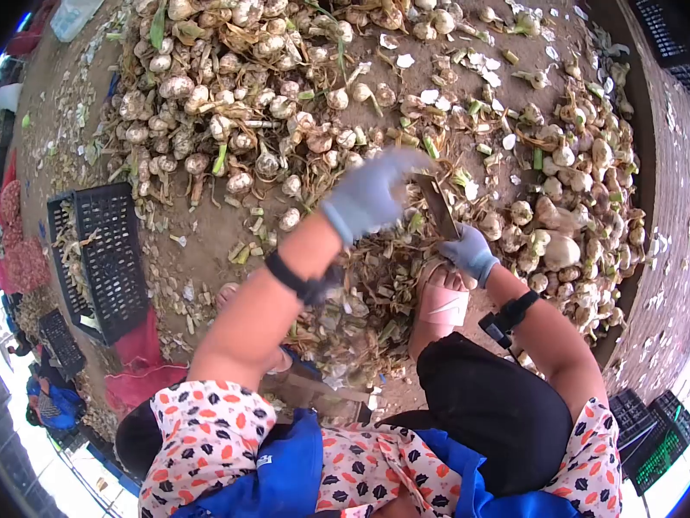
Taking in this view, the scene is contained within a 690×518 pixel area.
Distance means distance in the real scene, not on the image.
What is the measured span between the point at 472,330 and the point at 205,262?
0.673 metres

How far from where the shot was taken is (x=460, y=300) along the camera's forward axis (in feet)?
1.623

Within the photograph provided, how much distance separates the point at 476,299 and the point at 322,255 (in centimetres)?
41.1

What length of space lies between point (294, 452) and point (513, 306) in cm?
35.0

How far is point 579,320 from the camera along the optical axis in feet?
1.406

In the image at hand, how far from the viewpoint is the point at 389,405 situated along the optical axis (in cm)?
67.4

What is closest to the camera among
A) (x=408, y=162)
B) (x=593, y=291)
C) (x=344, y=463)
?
(x=344, y=463)

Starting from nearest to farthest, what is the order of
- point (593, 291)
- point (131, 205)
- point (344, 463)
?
1. point (344, 463)
2. point (593, 291)
3. point (131, 205)

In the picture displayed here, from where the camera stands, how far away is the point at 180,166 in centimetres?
53.4

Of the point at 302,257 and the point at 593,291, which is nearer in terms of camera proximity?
the point at 302,257

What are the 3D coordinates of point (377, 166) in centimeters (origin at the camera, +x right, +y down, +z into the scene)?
(3.7, -10.4, 28.5)

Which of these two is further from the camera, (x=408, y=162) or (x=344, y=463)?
(x=408, y=162)

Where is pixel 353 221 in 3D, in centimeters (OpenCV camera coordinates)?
(0.9, -4.1, 29.5)

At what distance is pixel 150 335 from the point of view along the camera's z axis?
0.697 m

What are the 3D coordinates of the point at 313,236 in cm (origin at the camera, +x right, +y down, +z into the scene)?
(-3.5, -2.5, 29.3)

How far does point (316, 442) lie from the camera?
201 millimetres

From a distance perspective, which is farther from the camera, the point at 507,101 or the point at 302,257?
the point at 507,101

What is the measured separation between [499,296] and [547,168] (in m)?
0.298

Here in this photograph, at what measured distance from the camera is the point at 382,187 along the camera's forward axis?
0.289 m

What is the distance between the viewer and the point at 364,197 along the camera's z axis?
28.9 centimetres

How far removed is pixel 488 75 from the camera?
38.8 cm

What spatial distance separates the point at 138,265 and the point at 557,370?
1.011 metres

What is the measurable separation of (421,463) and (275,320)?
0.213m
